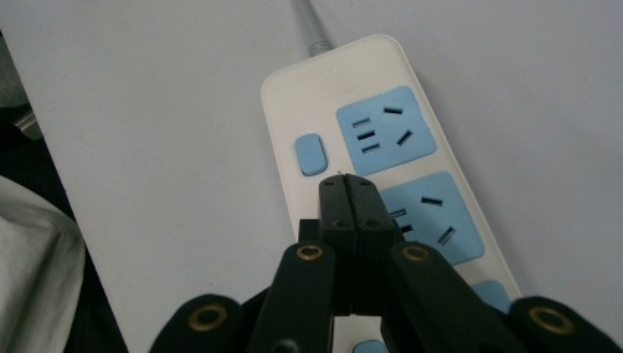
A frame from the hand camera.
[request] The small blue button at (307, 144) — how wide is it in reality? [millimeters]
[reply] 11 mm
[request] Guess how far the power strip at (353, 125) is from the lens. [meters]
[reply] 0.138 m
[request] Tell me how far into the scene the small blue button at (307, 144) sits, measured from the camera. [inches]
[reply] 5.4 in
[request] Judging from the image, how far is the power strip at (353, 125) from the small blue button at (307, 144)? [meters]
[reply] 0.021 m
